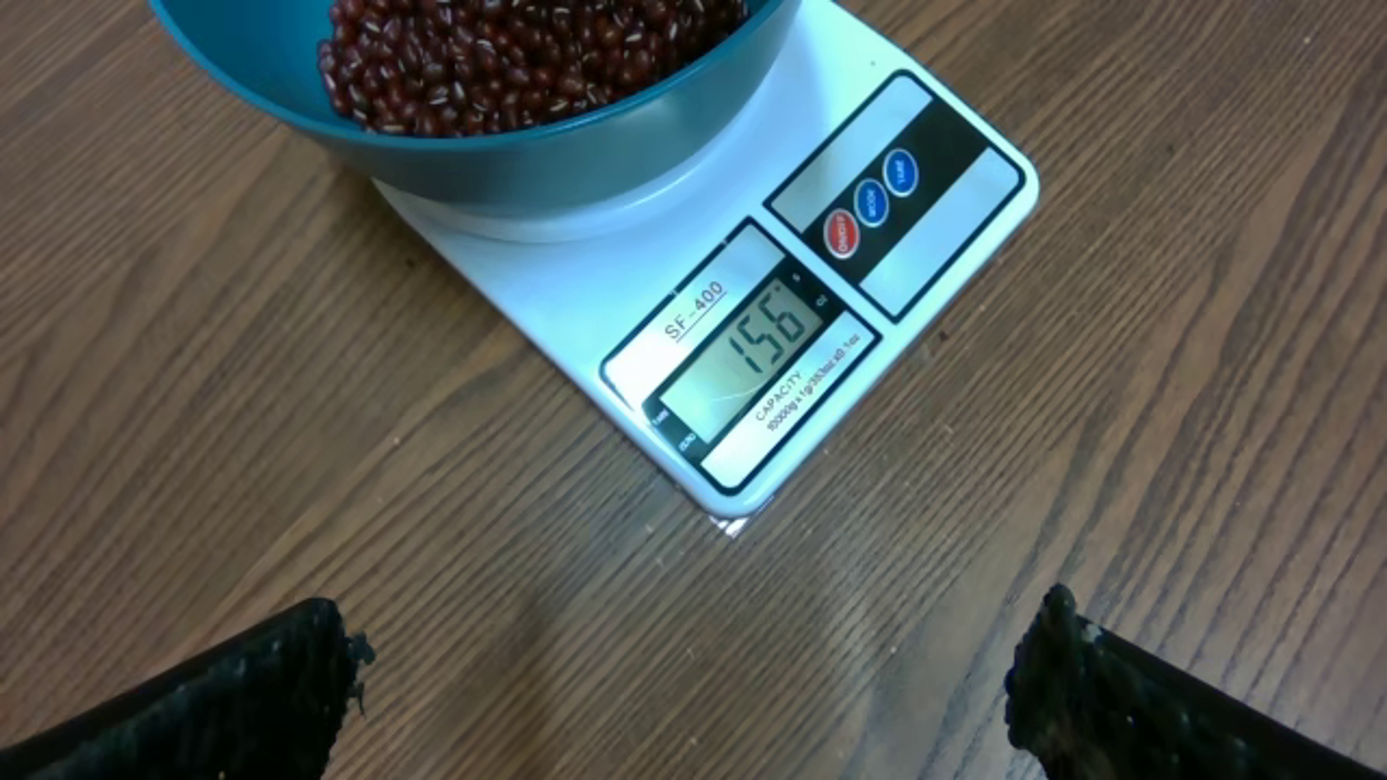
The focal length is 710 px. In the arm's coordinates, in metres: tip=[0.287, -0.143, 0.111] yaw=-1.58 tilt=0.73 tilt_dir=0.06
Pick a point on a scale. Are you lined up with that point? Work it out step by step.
Scale: pixel (763, 345)
Going straight down, the gripper lands at: (718, 611)
Offset right in the image ≈ 0.014 m
Offset up in the image ≈ 0.078 m
Image right, in the arm's axes = (cos(yaw), sin(yaw)) = (cos(-1.58), sin(-1.58)) = (-0.009, -1.000)
Image up, in the arm's axes = (-sin(yaw), cos(yaw)) = (1.000, -0.009)
Move = offset right * image right + offset up * image up = 0.014 * (-0.009, -1.000) + 0.078 * (1.000, -0.009) = (0.078, -0.015) m
Goal = tip + move = (0.287, -0.143) + (0.078, -0.015) = (0.365, -0.158) m
Length of the move = sqrt(0.078^2 + (-0.015)^2) = 0.079 m
Lined up (within 0.02 m)? 0.079 >= 0.02, so no
